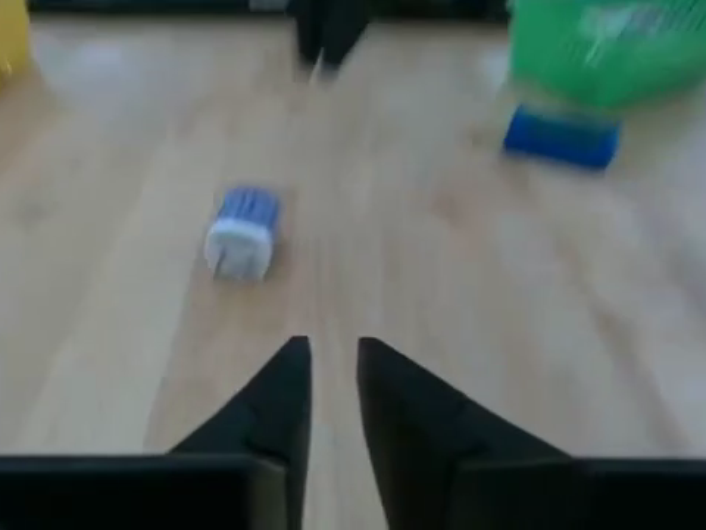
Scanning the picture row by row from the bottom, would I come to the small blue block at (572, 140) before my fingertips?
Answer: No.
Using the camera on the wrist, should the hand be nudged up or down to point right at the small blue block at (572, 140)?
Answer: Should be up.
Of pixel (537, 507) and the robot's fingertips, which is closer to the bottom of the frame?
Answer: Pixel (537, 507) is nearer the bottom of the frame than the robot's fingertips.
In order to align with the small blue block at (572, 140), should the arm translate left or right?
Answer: Right, as far as I can tell.
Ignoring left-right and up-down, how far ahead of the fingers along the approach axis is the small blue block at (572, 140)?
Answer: 20.3 centimeters along the approach axis.
